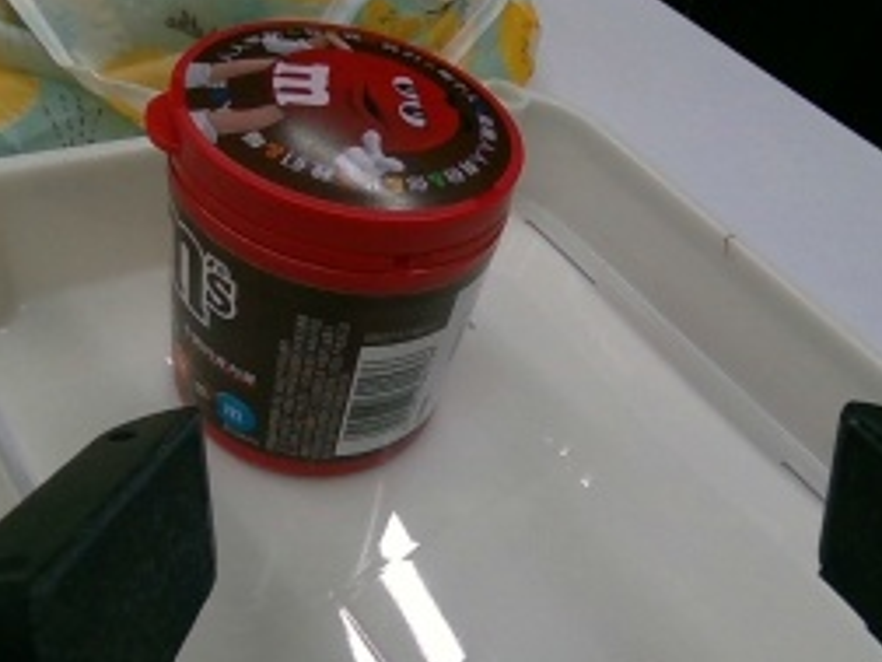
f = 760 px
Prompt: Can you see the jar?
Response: Yes.

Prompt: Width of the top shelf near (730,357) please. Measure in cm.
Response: Can't see any top shelf.

